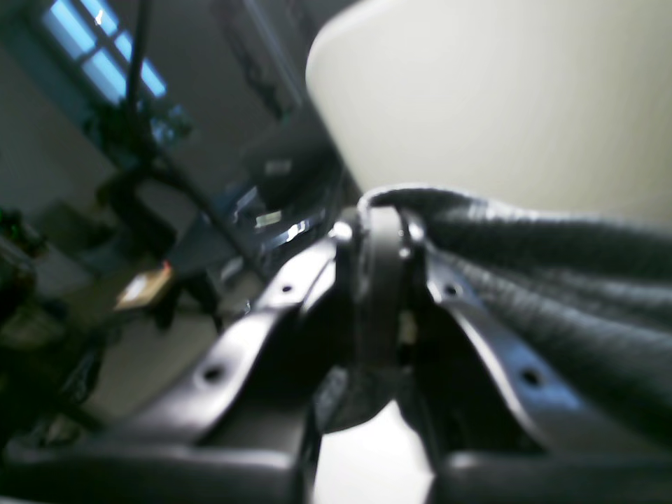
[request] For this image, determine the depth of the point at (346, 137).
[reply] Its depth is about 50.7 cm.
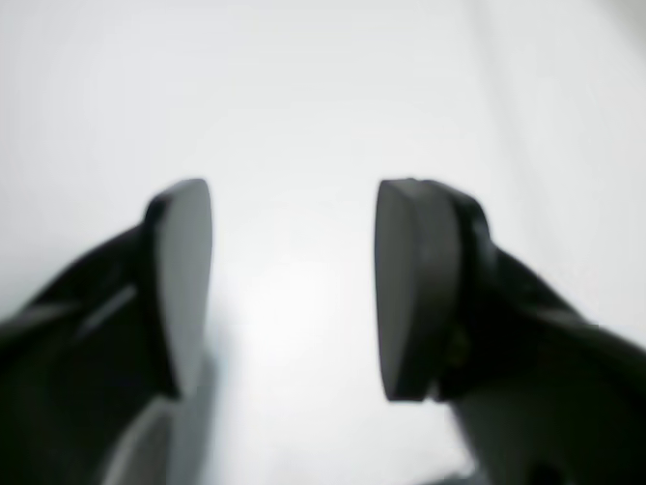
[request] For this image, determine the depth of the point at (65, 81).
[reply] Its depth is about 18.8 cm.
